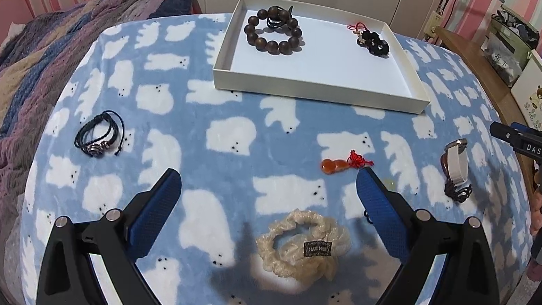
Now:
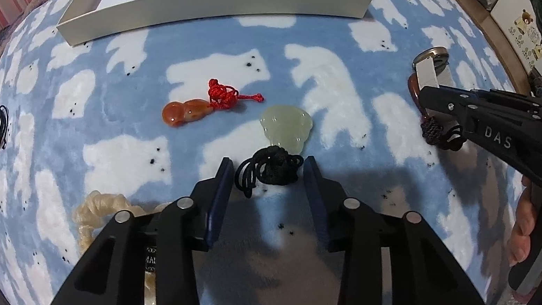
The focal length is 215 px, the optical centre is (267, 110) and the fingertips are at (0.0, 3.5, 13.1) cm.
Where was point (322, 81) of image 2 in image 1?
[399, 156]
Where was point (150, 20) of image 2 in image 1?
[297, 94]
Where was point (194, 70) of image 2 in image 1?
[334, 140]
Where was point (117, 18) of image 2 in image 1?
[271, 85]
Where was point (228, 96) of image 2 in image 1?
[359, 160]
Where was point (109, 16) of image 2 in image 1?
[265, 82]
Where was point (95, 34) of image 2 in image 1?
[246, 89]
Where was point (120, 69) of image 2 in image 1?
[279, 126]
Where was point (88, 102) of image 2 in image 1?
[252, 145]
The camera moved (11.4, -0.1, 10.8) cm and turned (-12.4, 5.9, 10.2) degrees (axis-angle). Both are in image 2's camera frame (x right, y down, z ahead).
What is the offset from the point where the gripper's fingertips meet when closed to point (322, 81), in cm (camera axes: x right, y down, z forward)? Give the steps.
In image 1: (399, 156)
Lens distortion: too large to triangulate
Depth ≈ 16.3 cm
Right of the camera ≈ 4.3 cm
Down from the camera ≈ -2.3 cm
Offset = (right, down, depth) − fingertips = (4.3, -2.3, 16.3) − (0.0, 3.5, 13.1) = (4.3, -5.8, 3.2) cm
Between the fingers? no
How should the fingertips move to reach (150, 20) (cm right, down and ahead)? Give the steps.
In image 1: (297, 94)
Lens distortion: too large to triangulate
Depth ≈ 16.7 cm
Right of the camera ≈ -11.0 cm
Down from the camera ≈ -8.5 cm
Offset = (right, down, depth) − fingertips = (-11.0, -8.5, 16.7) − (0.0, 3.5, 13.1) = (-11.0, -12.0, 3.6) cm
Between the fingers? no
